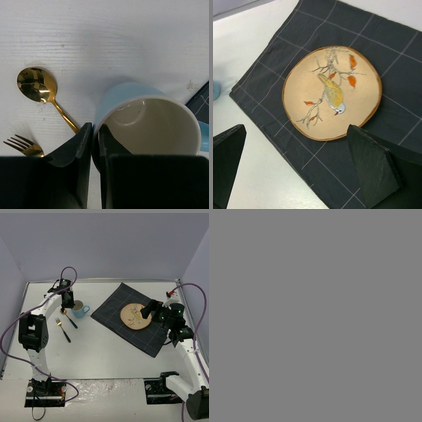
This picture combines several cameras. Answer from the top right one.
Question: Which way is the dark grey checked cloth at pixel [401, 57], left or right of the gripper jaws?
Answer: Relative to the end effector, the dark grey checked cloth at pixel [401, 57] falls on the right.

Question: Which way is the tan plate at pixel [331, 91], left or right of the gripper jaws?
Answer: Relative to the end effector, the tan plate at pixel [331, 91] falls on the right.

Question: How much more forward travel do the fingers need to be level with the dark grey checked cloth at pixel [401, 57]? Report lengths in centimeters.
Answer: Counting only the direction the gripper points, the dark grey checked cloth at pixel [401, 57] is ahead of the jaw tips by 19.9 cm.

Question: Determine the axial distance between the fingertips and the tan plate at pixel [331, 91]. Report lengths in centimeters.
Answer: The approach-axis offset between the TCP and the tan plate at pixel [331, 91] is 17.4 cm.

